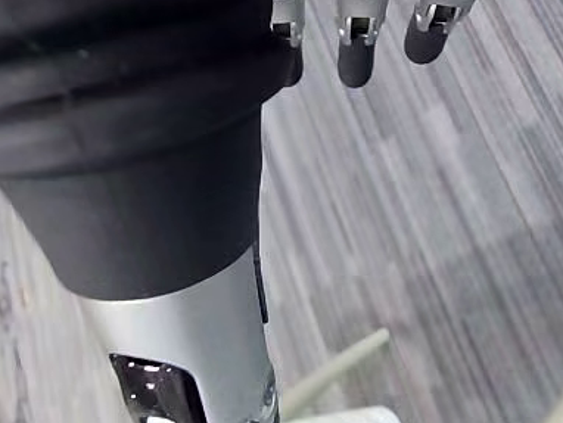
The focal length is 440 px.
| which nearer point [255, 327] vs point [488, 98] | point [255, 327] |
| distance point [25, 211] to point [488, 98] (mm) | 732 |
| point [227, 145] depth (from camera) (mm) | 60 |
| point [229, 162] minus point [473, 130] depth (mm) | -638 |
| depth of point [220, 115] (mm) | 55 |
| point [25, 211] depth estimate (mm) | 62 |
